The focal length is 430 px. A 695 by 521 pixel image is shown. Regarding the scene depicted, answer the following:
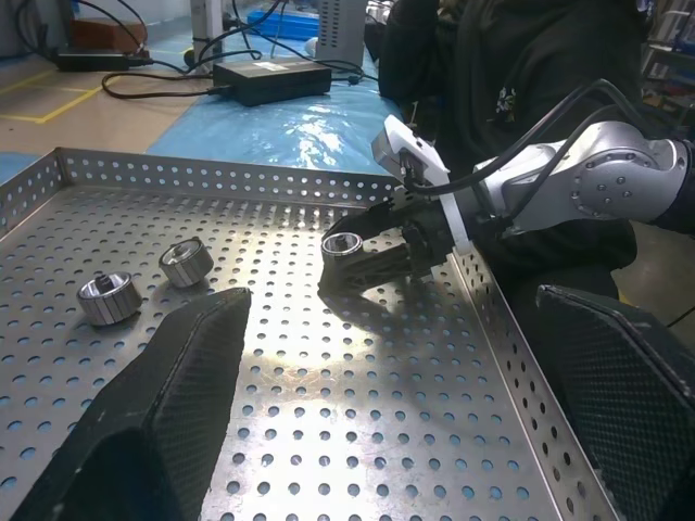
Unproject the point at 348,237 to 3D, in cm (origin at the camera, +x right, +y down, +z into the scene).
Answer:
(0.1, -2.1, 35.5)

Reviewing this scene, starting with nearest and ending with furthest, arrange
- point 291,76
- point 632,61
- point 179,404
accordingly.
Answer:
1. point 179,404
2. point 632,61
3. point 291,76

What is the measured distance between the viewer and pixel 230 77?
29.45 inches

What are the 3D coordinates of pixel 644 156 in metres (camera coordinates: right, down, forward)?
(0.191, -0.068, 0.271)

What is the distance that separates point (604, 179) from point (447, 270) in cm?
14.3

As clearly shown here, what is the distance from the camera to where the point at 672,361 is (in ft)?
0.216

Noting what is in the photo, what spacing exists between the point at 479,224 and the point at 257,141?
38.8 cm

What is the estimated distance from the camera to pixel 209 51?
2.757 ft

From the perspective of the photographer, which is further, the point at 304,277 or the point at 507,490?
the point at 304,277

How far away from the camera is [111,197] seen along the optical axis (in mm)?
435

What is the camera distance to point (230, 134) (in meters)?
0.618

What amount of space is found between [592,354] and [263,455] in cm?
18.8

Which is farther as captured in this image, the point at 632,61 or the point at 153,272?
the point at 632,61

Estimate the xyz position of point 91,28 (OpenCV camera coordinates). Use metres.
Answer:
(-0.517, -0.478, 0.860)

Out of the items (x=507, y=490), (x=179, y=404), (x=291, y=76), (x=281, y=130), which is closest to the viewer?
(x=179, y=404)

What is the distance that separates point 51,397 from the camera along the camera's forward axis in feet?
0.788

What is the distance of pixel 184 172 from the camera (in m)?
0.450

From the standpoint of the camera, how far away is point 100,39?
869mm

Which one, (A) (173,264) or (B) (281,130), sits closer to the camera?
(A) (173,264)

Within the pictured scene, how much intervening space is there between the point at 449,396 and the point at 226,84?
0.695 meters

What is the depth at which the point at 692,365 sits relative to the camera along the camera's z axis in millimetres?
66

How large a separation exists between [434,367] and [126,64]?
34.56 inches

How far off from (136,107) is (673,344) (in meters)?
0.753
